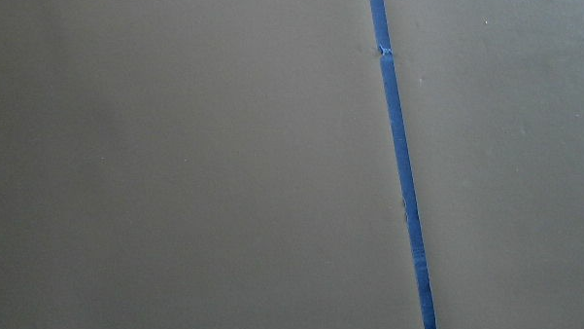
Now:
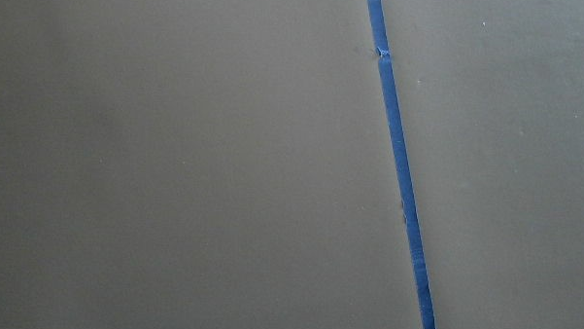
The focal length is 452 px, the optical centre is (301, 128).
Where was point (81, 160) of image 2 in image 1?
[82, 157]
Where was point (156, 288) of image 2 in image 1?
[157, 286]
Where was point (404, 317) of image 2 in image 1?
[405, 316]
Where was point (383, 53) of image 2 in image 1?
[385, 51]
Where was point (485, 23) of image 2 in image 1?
[487, 22]
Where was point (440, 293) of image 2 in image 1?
[441, 292]
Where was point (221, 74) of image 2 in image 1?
[222, 72]
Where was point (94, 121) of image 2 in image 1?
[96, 118]
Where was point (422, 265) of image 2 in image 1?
[423, 263]
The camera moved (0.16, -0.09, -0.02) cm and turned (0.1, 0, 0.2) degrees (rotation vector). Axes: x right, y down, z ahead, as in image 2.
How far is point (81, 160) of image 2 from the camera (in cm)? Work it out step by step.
In image 1: (82, 157)
Lens distortion: small
With the camera's turn undone = (82, 157) rotated by (-0.1, 0, -0.2) degrees = (82, 159)
Shift in x = 82 − 81 = 1 px, too small to triangulate
Depth ≈ 36.8 cm
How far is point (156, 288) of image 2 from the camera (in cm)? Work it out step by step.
In image 1: (157, 286)
Lens distortion: small
With the camera's turn undone = (157, 286) rotated by (-0.1, 0, -0.2) degrees = (157, 287)
Shift in x = 157 − 156 = 1 px, too small to triangulate
Depth ≈ 37.6 cm
